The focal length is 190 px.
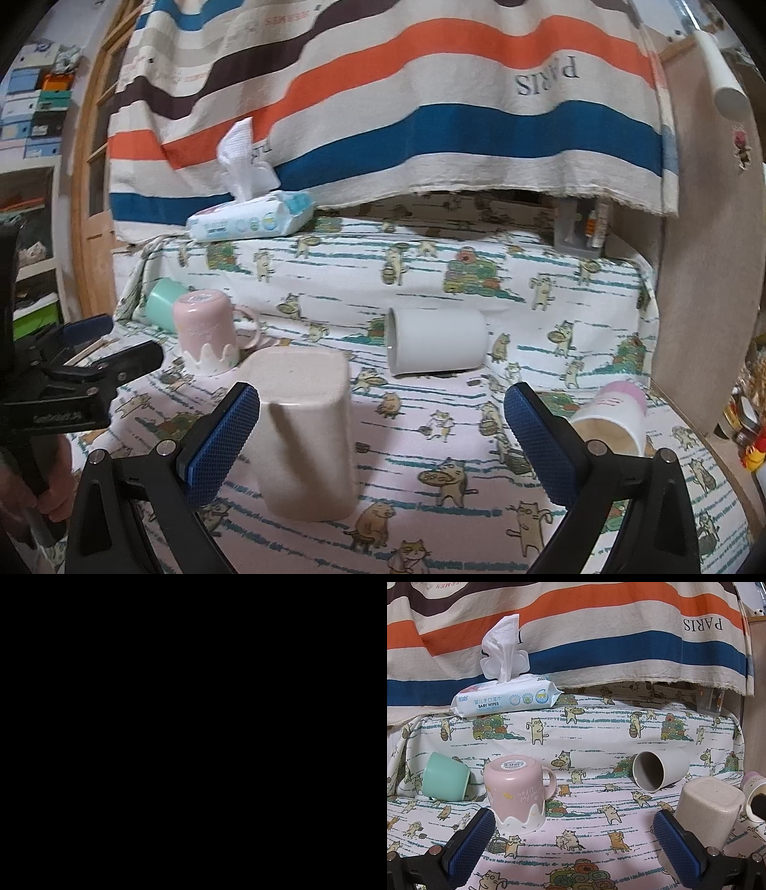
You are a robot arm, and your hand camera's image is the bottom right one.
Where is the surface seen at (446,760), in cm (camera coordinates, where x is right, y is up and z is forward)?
(-25.1, -4.1, 29.9)

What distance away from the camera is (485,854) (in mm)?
177

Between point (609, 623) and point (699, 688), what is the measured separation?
0.939 feet

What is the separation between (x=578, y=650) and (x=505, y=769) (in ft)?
0.98

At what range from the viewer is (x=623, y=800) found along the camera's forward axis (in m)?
0.31

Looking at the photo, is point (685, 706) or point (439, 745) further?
point (685, 706)

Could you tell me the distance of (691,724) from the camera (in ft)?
1.29

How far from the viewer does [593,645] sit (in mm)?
379

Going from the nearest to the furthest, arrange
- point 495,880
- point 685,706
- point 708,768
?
point 495,880
point 708,768
point 685,706

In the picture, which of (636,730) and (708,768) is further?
(708,768)

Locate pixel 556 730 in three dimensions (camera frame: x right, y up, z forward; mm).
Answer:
(-38, 10, 350)

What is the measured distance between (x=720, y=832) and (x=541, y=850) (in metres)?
0.20

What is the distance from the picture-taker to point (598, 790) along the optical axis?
0.34 metres

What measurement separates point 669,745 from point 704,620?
1.130 ft

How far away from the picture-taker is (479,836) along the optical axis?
0.262 feet

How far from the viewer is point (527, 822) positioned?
0.735 feet

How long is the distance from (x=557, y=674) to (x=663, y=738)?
281 millimetres

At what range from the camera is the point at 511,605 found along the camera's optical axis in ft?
1.13

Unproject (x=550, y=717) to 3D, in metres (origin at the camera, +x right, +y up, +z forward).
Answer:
(-0.048, 0.035, 0.349)

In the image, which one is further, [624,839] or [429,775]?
[429,775]

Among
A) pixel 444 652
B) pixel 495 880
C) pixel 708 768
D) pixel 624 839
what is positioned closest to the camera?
pixel 495 880

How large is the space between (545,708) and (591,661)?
15.4cm

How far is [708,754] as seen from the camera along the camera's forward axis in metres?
0.43
